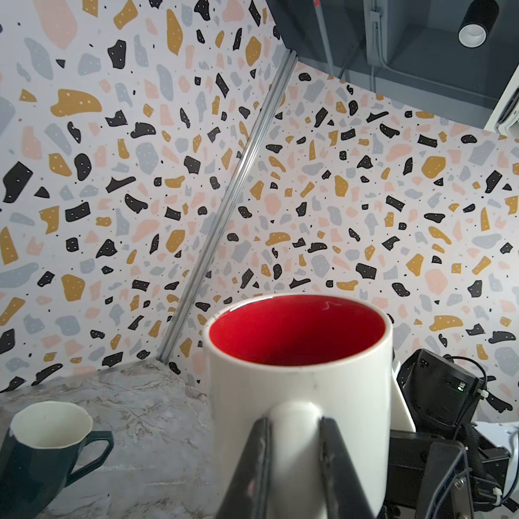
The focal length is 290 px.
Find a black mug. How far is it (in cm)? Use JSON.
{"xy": [49, 431], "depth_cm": 39.0}
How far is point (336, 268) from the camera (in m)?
0.822
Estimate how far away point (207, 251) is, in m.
0.888
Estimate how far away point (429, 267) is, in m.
0.762
